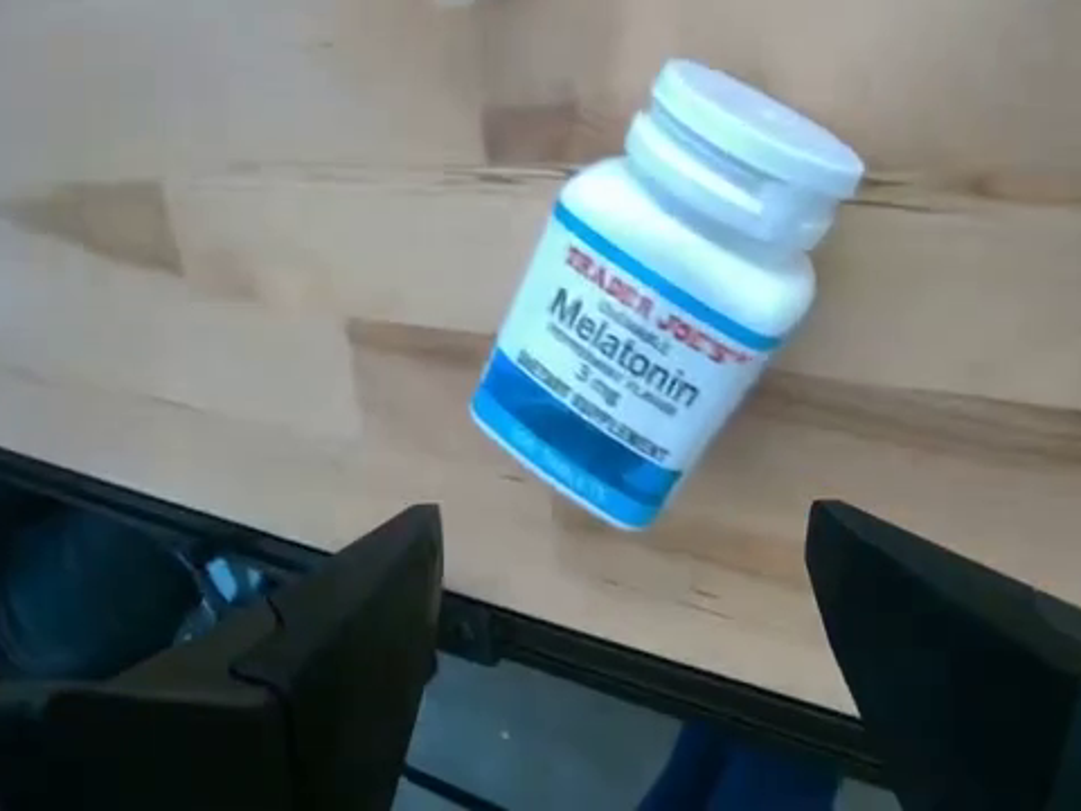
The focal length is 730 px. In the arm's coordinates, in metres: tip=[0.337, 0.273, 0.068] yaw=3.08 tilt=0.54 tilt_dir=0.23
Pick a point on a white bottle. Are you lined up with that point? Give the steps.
White bottle: pixel (665, 293)
Going straight down, the gripper lands at: (715, 429)
Gap right in the picture ≈ -0.012 m
Gap up in the picture ≈ 0.025 m
Picture right, in the arm's axes = (cos(yaw), sin(yaw)) = (cos(3.08), sin(3.08)) = (-0.998, 0.062)
Picture up, in the arm's axes = (-sin(yaw), cos(yaw)) = (-0.062, -0.998)
Move = gap right × picture right + gap up × picture up = -0.012 × (-0.998, 0.062) + 0.025 × (-0.062, -0.998) = (0.010, -0.026) m
New position = tip + move = (0.337, 0.273) + (0.010, -0.026) = (0.347, 0.247) m
Distance to move = √(0.010² + (-0.026)²) = 0.028 m
Lined up (within 0.02 m)? 0.028 ≥ 0.02, so no
